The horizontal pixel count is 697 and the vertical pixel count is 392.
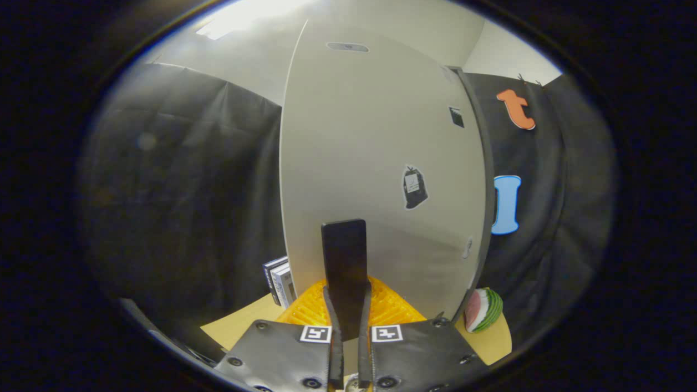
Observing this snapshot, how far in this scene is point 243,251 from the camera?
0.780 meters

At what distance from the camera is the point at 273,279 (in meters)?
0.615

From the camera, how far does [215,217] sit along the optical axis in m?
0.666

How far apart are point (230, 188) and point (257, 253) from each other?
1.390ft

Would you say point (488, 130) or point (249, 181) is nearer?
point (488, 130)

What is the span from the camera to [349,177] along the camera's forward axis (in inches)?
6.26

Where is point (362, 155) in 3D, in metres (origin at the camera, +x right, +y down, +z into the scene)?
(0.013, -0.043, 0.164)

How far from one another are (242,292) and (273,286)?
0.286m

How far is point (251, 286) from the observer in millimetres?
768

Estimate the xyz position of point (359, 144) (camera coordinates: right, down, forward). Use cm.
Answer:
(1.0, -5.4, 16.3)

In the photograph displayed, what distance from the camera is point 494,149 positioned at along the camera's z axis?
0.592 m

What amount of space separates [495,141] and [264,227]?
128.6cm

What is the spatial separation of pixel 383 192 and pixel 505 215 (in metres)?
0.803

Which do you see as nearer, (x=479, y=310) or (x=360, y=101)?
(x=360, y=101)

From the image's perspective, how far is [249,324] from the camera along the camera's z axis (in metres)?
0.471

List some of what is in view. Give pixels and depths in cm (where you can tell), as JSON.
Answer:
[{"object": "flat black handle", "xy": [343, 247]}, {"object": "light wooden tabletop", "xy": [243, 324]}, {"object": "shoe cabinet door", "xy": [376, 135]}, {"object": "toy watermelon slice", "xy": [484, 310], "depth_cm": 39.1}]

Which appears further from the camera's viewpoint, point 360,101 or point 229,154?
point 229,154

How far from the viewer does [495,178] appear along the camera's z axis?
608mm
